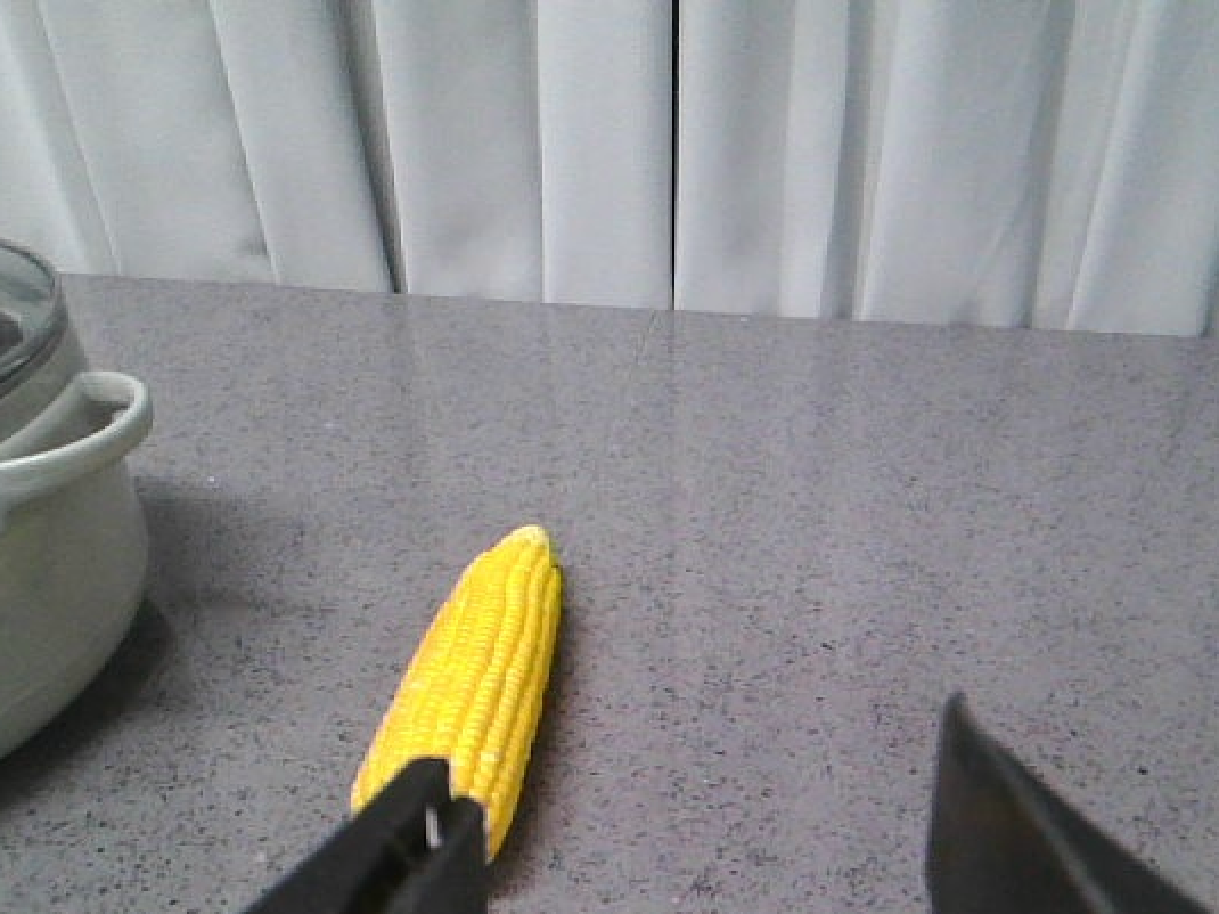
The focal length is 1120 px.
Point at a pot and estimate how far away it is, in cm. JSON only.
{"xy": [51, 523], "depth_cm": 37.9}
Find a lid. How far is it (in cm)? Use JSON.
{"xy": [10, 302], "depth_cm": 43.3}
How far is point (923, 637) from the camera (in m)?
0.478
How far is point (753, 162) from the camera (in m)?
0.728
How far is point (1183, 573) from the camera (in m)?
0.521
